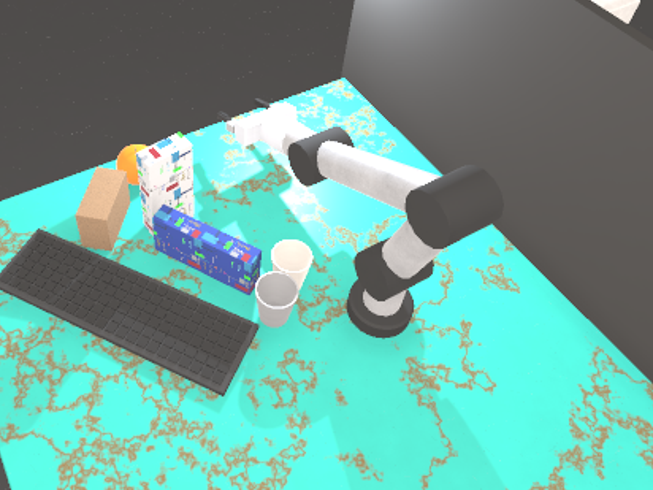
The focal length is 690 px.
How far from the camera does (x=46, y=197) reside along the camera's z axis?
122.8 centimetres

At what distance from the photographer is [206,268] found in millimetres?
1160

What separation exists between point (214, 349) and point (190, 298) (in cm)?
10.0

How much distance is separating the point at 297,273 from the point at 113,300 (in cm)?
30.4

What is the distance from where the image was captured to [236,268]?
111.8cm

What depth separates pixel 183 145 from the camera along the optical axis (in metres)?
1.091

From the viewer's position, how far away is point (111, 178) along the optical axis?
1.161 m

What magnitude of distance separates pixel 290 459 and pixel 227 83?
1.946 meters

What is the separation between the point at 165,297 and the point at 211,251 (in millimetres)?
108

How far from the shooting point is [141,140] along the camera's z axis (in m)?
2.434

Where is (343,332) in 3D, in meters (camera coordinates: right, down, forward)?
(0.022, 0.139, 1.148)

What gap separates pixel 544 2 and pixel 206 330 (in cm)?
70.7

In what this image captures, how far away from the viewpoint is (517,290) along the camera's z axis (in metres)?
1.245

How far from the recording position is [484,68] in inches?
46.21

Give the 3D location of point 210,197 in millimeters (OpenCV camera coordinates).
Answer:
(-222, -89, 1279)

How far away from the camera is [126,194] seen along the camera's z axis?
47.32 inches

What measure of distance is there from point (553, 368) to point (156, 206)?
68.8 cm

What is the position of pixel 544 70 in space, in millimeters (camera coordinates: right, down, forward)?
(326, -266, 1074)
